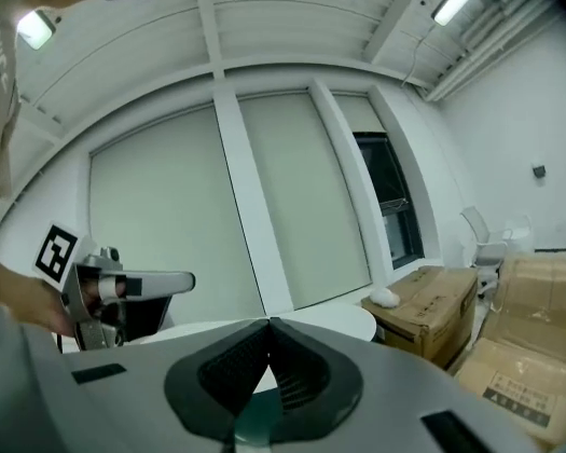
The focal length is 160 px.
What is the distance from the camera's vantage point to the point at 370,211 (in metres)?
1.263

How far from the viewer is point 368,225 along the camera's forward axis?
4.312 feet

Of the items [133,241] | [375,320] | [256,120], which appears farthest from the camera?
[256,120]

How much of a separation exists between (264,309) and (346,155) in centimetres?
142.4

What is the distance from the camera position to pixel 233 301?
45.54 inches

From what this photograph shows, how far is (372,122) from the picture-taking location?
1.673 metres

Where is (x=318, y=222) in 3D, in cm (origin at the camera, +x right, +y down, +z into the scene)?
(30.0, -3.3, 136.2)

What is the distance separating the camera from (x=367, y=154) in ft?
5.436

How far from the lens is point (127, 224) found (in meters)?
1.066

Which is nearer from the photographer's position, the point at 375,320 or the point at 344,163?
the point at 375,320

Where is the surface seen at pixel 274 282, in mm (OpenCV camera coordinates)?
(-58, 387, 1089)

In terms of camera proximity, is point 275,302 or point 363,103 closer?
point 275,302

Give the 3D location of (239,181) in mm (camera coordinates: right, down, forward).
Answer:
(-310, -329, 1143)

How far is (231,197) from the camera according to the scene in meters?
1.259

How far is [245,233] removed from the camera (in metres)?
1.101

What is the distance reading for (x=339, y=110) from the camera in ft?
4.410

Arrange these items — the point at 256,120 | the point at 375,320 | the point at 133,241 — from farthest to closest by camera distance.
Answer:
the point at 256,120 > the point at 133,241 > the point at 375,320

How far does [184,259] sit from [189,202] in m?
0.463

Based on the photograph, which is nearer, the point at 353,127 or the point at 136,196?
the point at 136,196

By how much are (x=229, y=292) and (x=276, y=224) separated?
0.658 metres

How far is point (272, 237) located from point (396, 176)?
5.418 ft

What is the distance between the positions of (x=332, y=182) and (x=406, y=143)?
42.24 inches

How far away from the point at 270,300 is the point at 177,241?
858mm
